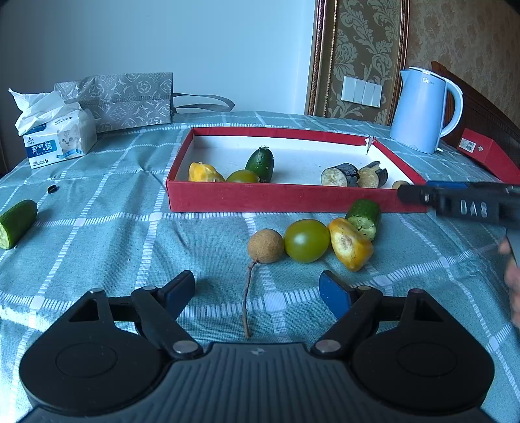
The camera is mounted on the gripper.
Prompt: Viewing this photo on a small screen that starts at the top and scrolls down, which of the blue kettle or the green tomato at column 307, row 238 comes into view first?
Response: the blue kettle

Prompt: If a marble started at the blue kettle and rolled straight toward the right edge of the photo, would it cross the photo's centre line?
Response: no

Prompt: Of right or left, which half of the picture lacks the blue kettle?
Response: left

